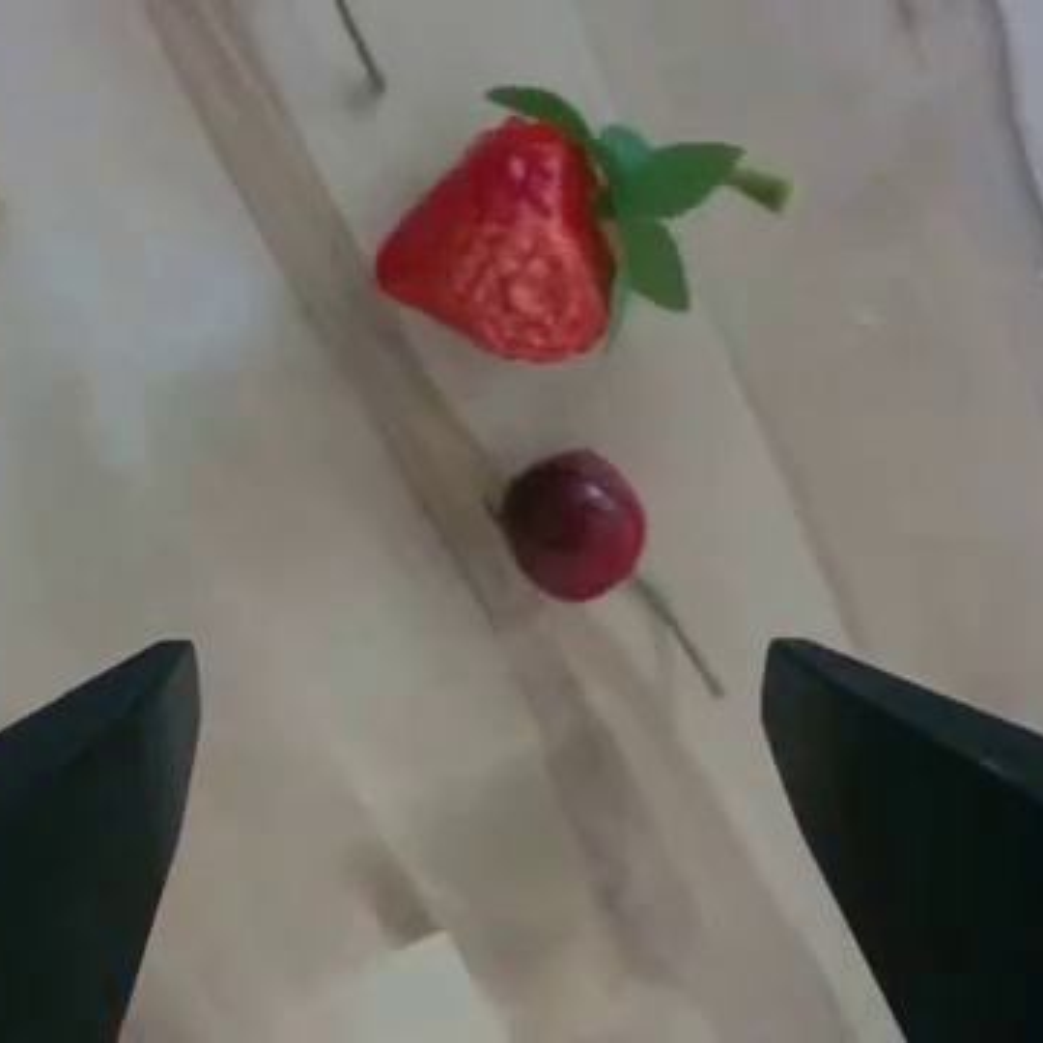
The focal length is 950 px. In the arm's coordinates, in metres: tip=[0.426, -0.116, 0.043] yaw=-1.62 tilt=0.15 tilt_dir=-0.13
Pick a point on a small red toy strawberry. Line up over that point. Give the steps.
Small red toy strawberry: at (517, 239)
Going straight down, the gripper lands at: (479, 570)
Gap right in the picture: about 0.001 m
Gap up in the picture: about 0.051 m
Picture right, in the arm's axes = (cos(yaw), sin(yaw)) = (cos(-1.62), sin(-1.62)) = (-0.049, -0.999)
Picture up, in the arm's axes = (-sin(yaw), cos(yaw)) = (0.999, -0.049)
Move = gap right * picture right + gap up * picture up = 0.001 * (-0.049, -0.999) + 0.051 * (0.999, -0.049) = (0.051, -0.003) m
Goal = tip + move = (0.426, -0.116) + (0.051, -0.003) = (0.477, -0.119) m
Length of the move = sqrt(0.051^2 + (-0.003)^2) = 0.051 m
Lined up already (within 0.02 m)? 0.051 >= 0.02, so no
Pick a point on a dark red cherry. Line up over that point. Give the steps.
Dark red cherry: at (575, 522)
Going straight down, the gripper lands at: (479, 570)
Gap right in the picture: about 0.012 m
Gap up in the picture: about 0.012 m
Picture right, in the arm's axes = (cos(yaw), sin(yaw)) = (cos(-1.62), sin(-1.62)) = (-0.049, -0.999)
Picture up, in the arm's axes = (-sin(yaw), cos(yaw)) = (0.999, -0.049)
Move = gap right * picture right + gap up * picture up = 0.012 * (-0.049, -0.999) + 0.012 * (0.999, -0.049) = (0.011, -0.013) m
Goal = tip + move = (0.426, -0.116) + (0.011, -0.013) = (0.437, -0.129) m
Length of the move = sqrt(0.011^2 + (-0.013)^2) = 0.017 m
Lined up already (within 0.02 m)? 0.017 < 0.02, so yes
